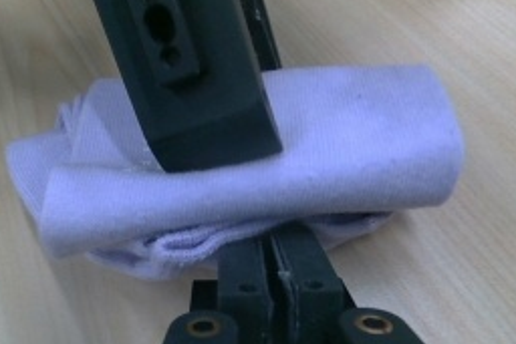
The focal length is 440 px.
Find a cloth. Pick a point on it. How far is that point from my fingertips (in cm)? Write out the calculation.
Where the fingertips would meet: pixel (257, 256), depth: about 11.2 cm
Cloth: pixel (367, 163), depth: about 7.7 cm
Ahead = object depth - fingertip depth = 7.7 - 11.2 = -3.5 cm
Right of the fingertips: about 1.7 cm
Down from the fingertips: about -1.8 cm
Total distance = sqrt(ahead^2 + right^2 + down^2) = sqrt((-3.5)^2 + 1.7^2 + (-1.8)^2) = 4.3 cm
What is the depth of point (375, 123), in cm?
8.0
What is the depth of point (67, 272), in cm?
12.0
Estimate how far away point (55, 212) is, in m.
0.081
